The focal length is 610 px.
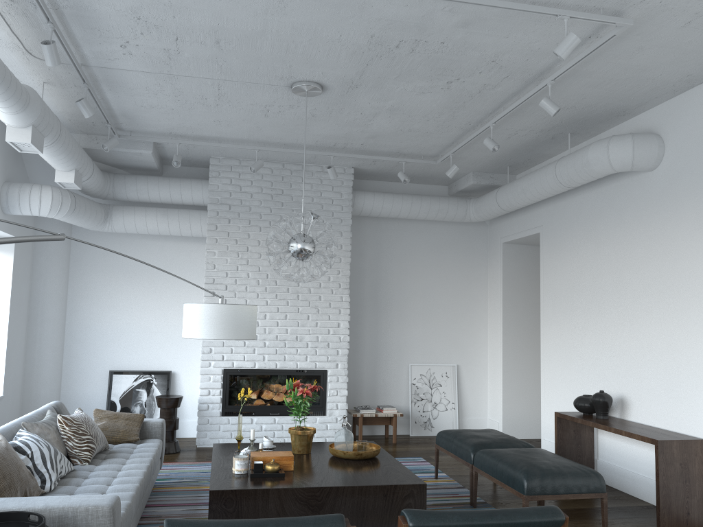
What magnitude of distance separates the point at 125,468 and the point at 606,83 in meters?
4.38

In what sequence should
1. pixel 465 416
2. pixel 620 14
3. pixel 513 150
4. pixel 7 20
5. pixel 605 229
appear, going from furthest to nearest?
pixel 465 416 → pixel 513 150 → pixel 605 229 → pixel 7 20 → pixel 620 14

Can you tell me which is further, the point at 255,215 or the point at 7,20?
the point at 255,215

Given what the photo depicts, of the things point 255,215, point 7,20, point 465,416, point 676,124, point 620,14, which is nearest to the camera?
point 620,14

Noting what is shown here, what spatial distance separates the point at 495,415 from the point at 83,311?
202 inches

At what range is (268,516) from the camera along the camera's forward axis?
11.6 feet

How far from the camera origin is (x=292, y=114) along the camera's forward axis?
5443 mm

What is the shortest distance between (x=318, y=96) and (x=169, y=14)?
1.54 m

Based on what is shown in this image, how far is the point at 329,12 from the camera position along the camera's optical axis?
365cm

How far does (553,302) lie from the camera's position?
21.2 feet

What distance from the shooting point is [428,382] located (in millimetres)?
7735

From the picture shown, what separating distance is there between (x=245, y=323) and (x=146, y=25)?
2015 mm

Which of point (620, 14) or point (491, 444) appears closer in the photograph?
point (620, 14)

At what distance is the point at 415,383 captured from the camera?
770cm

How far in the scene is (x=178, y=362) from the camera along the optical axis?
23.6ft

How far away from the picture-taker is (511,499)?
16.1 ft

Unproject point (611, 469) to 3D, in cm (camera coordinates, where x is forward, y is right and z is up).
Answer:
(537, 229, -182)

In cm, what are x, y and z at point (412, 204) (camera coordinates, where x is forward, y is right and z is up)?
(744, 74, 72)

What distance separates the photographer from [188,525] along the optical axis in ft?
6.67

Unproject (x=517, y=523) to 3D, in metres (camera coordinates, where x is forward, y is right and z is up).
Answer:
(2.24, 0.61, -0.96)

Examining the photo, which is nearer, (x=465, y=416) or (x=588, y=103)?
(x=588, y=103)

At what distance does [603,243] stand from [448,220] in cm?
232

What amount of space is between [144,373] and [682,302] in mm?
5558
